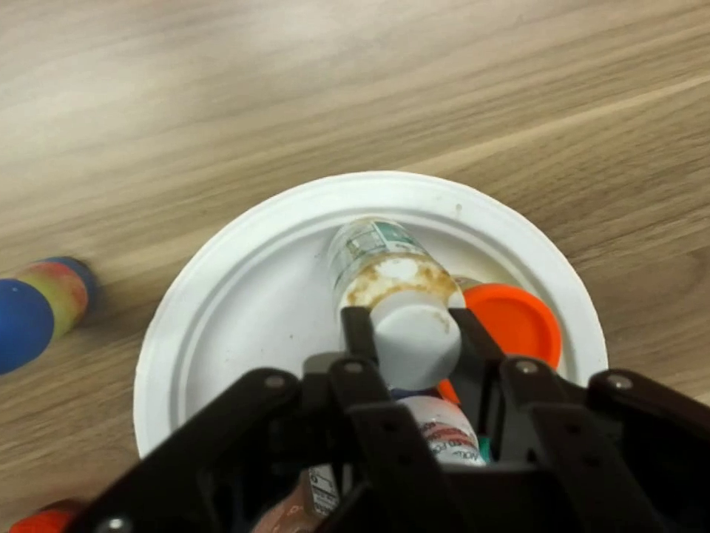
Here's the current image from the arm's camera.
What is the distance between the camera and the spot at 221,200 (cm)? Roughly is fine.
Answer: Maybe 24 cm.
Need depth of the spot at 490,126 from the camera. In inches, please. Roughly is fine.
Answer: It's 10 in away.
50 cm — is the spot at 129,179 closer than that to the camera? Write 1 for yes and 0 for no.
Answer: 1
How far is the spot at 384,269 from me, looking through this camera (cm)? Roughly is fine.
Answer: The spot at 384,269 sits about 17 cm away.
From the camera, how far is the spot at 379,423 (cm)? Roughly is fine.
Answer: It's roughly 10 cm from the lens.
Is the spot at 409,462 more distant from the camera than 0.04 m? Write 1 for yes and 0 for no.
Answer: 1
